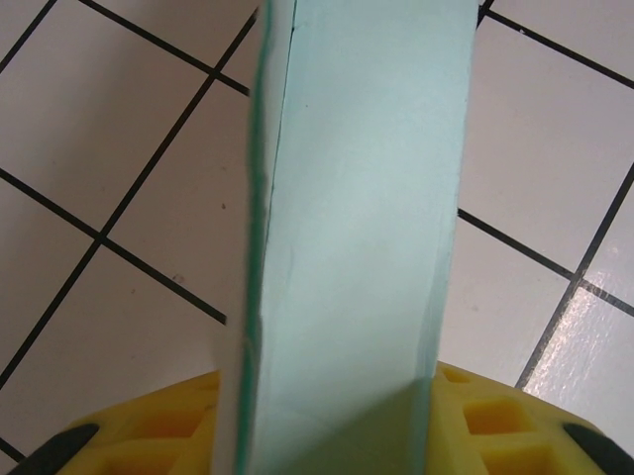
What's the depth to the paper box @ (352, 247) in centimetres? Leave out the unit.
6.9

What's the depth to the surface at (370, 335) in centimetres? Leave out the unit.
6.9

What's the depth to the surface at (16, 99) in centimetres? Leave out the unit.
20.1

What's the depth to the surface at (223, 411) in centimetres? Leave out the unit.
6.9

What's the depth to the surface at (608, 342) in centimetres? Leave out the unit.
17.1

